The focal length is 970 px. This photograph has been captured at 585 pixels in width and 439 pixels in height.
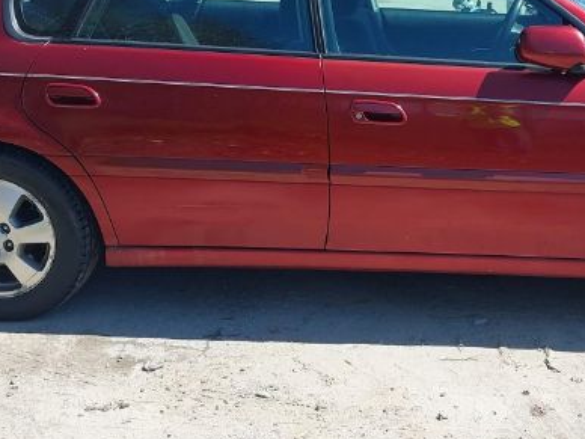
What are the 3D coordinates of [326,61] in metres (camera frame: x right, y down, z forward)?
(0.13, -0.60, 3.64)

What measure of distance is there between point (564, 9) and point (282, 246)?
4.68 ft

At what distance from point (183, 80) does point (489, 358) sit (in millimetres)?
1568

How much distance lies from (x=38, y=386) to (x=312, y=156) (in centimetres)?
128

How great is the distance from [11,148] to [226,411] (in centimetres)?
140

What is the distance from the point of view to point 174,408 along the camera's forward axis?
340 cm

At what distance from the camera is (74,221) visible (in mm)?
3916

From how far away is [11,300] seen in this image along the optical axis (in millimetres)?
4058

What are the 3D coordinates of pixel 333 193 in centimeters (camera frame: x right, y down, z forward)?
(16, -10, 369)

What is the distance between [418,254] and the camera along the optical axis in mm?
3742

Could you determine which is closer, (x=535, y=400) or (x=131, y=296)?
(x=535, y=400)

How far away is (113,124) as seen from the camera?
377 centimetres

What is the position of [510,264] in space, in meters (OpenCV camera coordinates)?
(0.84, 0.18, 3.70)

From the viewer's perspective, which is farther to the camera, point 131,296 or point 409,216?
point 131,296

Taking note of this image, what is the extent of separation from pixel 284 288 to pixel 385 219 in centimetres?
81

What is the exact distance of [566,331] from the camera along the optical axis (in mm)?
3847

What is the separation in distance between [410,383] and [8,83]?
1.91 metres

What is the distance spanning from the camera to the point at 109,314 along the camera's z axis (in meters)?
4.16

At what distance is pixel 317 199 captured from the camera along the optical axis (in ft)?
12.2

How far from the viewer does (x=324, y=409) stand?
132 inches
